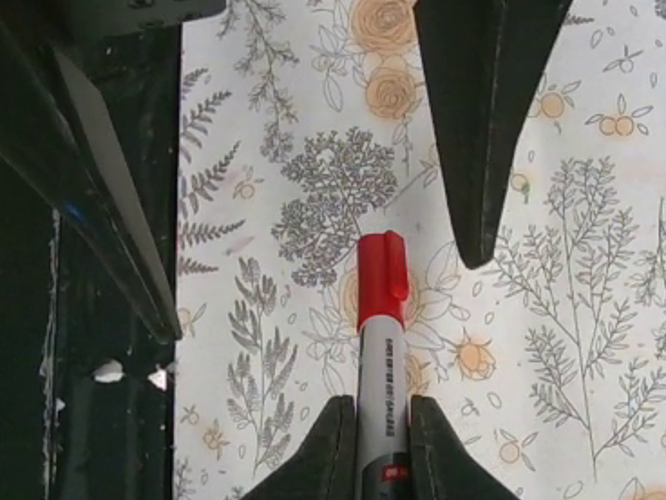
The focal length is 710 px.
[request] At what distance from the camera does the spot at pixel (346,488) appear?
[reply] 9.5 cm
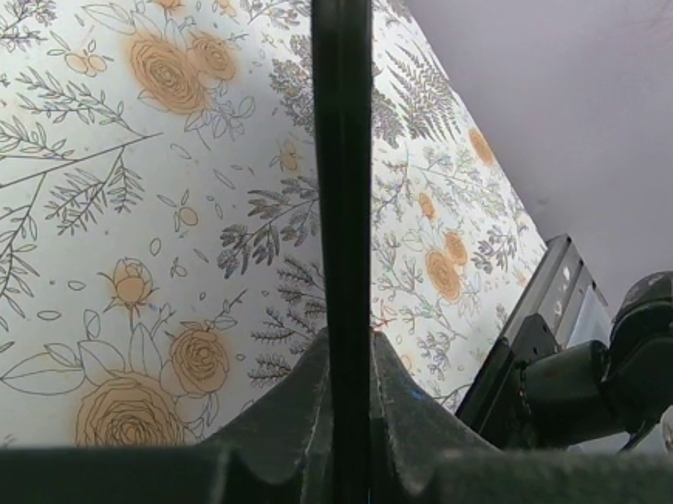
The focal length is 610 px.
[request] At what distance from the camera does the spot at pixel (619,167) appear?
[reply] 61.1 cm
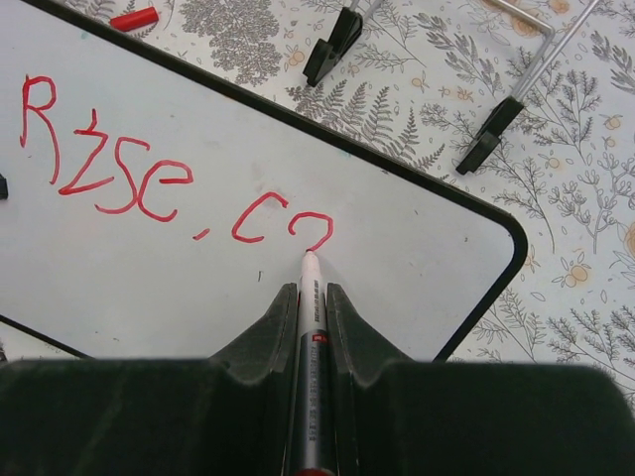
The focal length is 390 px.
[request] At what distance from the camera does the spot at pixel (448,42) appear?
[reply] 35.3 cm
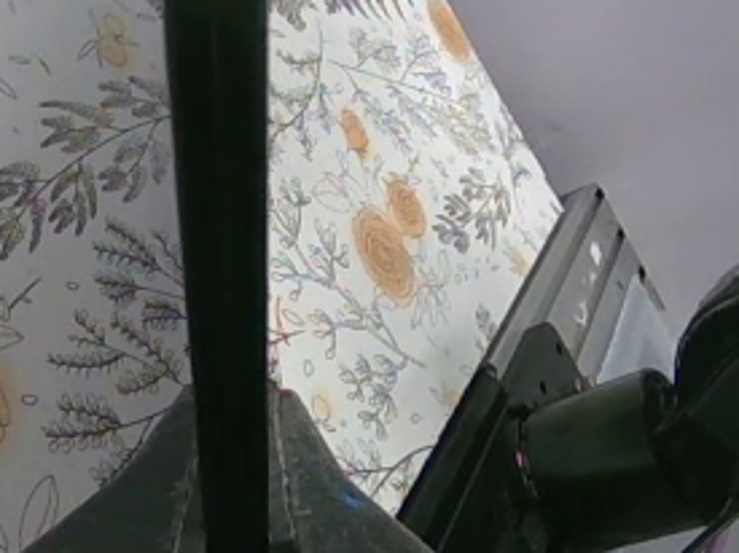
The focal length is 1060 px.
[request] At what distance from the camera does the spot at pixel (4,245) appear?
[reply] 24.9 cm
